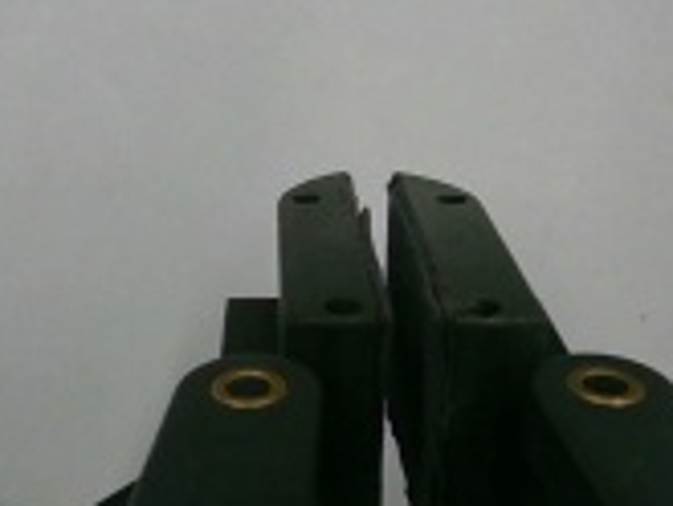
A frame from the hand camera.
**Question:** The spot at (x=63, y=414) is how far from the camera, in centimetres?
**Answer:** 12.4 centimetres

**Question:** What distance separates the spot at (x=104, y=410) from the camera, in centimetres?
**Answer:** 12.5 centimetres

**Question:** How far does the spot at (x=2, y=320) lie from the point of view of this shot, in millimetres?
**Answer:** 130 millimetres

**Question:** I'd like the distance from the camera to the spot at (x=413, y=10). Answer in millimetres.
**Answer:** 159 millimetres

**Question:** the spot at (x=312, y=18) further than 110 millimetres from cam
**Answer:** Yep

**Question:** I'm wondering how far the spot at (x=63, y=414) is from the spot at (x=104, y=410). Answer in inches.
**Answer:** 0.2 inches

